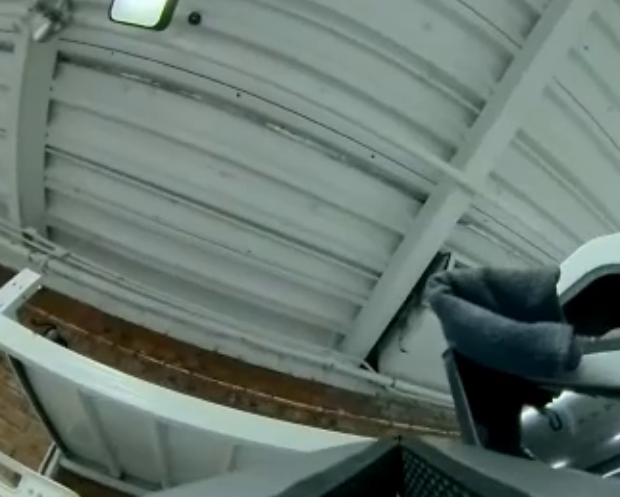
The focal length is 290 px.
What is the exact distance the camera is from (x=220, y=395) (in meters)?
1.13

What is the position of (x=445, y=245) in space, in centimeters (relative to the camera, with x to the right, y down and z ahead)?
(67.0, -2.8, 134.6)

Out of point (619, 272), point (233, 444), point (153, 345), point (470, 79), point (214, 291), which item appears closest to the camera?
point (619, 272)

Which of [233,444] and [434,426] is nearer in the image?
[233,444]

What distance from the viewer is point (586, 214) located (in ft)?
3.73

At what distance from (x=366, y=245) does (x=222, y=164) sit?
761mm

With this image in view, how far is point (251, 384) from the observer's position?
1.23 m

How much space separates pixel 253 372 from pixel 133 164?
44.58 inches

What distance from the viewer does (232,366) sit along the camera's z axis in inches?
50.57

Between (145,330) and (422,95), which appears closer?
(422,95)

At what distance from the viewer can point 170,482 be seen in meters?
0.66

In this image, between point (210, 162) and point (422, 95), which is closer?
point (422, 95)

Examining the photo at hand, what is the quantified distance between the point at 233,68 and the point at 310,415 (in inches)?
57.74

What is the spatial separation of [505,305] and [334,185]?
1233 millimetres

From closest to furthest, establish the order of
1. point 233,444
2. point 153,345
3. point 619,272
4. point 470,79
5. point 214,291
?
1. point 619,272
2. point 233,444
3. point 470,79
4. point 153,345
5. point 214,291

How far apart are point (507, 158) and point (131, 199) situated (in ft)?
5.97

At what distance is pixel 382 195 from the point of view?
129.3 cm

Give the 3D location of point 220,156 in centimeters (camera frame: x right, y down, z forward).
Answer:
(-40.2, -40.5, 131.9)

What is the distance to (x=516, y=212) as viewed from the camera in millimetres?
1003

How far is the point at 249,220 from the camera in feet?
4.70

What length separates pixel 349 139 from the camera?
120.3 cm

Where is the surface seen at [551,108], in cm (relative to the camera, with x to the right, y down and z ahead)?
(103.5, -69.3, 98.3)

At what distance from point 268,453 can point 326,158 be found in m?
1.10
